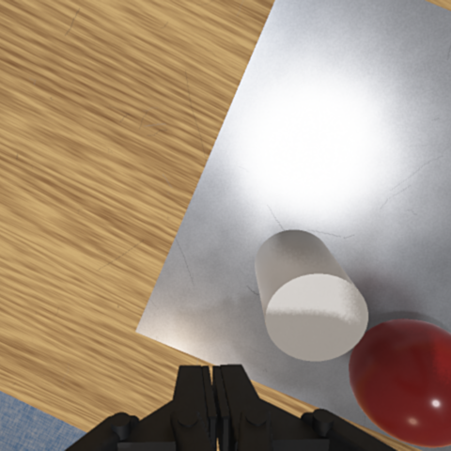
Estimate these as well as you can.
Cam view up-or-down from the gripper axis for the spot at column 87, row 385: down
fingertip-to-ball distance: 0.105m
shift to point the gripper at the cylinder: 0.042m to the right / 0.009m up
